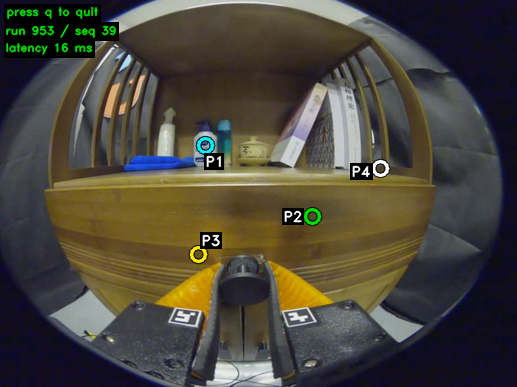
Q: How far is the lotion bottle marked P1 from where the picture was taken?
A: Approximately 44.7 cm.
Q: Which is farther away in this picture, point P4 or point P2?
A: Point P4.
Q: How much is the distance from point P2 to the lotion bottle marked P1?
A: Approximately 39.1 cm.
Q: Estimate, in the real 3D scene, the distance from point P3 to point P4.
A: Approximately 33.9 cm.
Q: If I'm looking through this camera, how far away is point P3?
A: Approximately 15.5 cm.
